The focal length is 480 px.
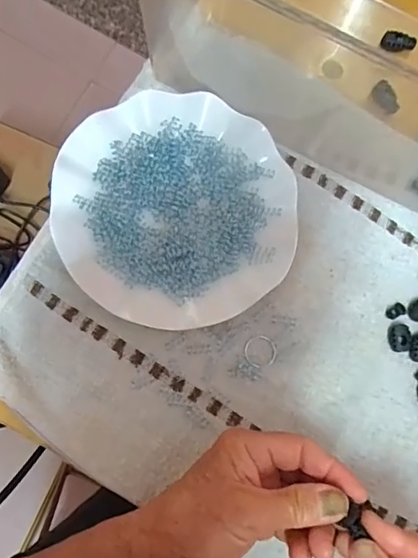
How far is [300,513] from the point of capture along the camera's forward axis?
279 mm

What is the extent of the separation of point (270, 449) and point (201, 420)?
0.07 m

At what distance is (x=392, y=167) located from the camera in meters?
0.41

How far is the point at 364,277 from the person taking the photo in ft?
1.30

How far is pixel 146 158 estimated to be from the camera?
38.3 centimetres

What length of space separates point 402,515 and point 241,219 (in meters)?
0.26

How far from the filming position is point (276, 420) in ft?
1.20

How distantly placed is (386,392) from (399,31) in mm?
313

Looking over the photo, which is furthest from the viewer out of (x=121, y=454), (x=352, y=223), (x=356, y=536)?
(x=352, y=223)

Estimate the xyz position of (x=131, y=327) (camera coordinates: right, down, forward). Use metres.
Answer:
(-0.059, 0.037, 0.364)

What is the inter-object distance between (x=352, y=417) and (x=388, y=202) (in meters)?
0.18

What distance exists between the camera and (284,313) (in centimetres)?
38.1

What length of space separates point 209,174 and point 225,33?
0.13m

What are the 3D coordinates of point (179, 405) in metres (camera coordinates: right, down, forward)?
(-0.022, 0.096, 0.359)

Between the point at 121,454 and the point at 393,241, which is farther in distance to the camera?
the point at 393,241

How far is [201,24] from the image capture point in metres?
0.42

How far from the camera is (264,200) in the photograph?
15.04 inches

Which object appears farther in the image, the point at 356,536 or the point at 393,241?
the point at 393,241

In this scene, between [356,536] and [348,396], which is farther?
[348,396]

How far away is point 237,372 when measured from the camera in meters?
0.36

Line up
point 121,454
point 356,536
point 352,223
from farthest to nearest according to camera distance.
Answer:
point 352,223
point 121,454
point 356,536

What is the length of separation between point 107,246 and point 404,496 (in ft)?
0.97

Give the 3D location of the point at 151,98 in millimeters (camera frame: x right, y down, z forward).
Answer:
(-46, -143, 384)
